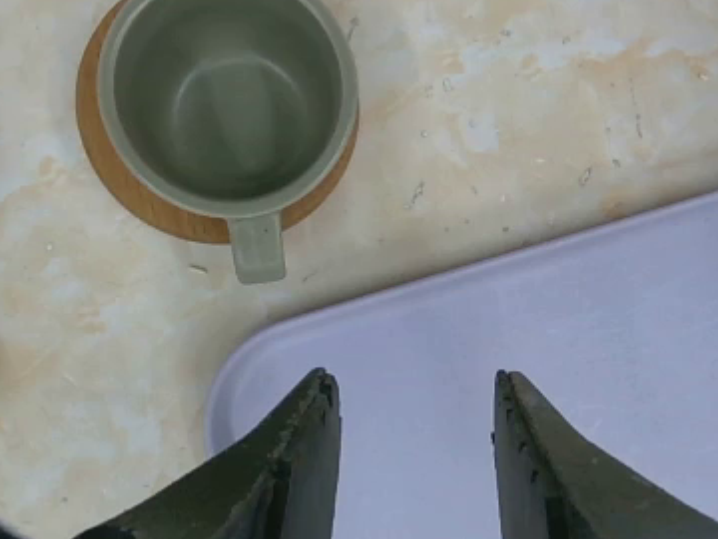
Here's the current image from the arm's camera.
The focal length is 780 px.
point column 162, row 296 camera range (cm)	26.0
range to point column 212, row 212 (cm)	20.4
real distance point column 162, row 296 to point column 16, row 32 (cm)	9.6
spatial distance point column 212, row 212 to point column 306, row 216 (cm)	6.4
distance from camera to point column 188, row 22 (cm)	22.3
